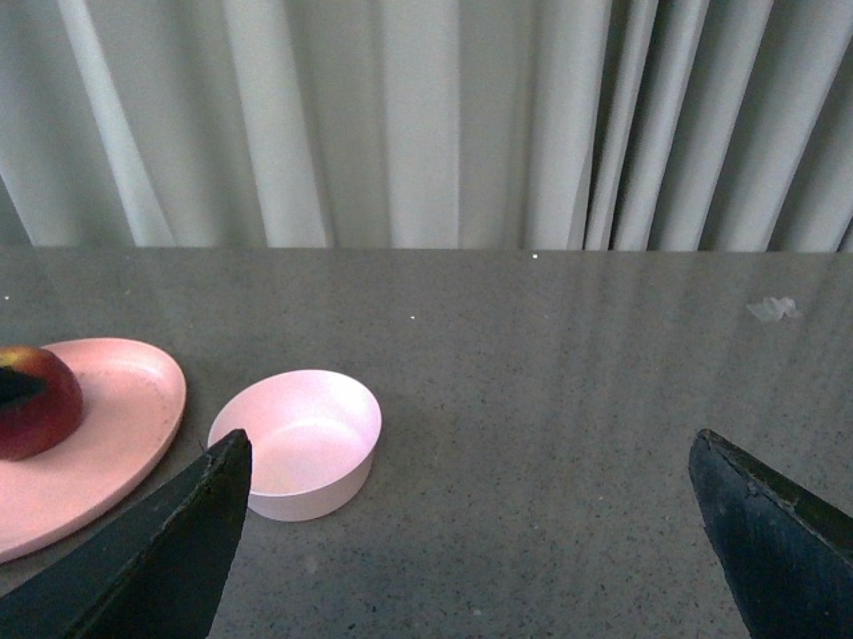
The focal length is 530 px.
Operator: What is the remaining forward travel for the fingers to reach the apple? Answer in a sentence.
Robot: Along the gripper's pointing direction, the apple lies ahead of the fingertips by 241 mm.
Operator: Estimate the distance from the camera to the plate at pixel (55, 491). Answer in a sentence.
Robot: In this image, the depth of the plate at pixel (55, 491) is roughly 380 mm.
Operator: gripper pushed 150 mm where it points... still short of the bowl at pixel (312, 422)? Reply YES or NO.
Robot: YES
Operator: Which way is the bowl, left or right of the gripper jaws? Answer in a sentence.
Robot: For alignment with the bowl, the direction of travel is left.
Operator: The plate at pixel (55, 491) - right of the hand or not? Reply YES or NO.
Robot: NO
Operator: How big a vertical shift, in the tool frame, aims the gripper at the plate at pixel (55, 491)? Answer in a sentence.
Robot: In the tool frame, the up-or-down offset from the tool line to the plate at pixel (55, 491) is 225 mm down.
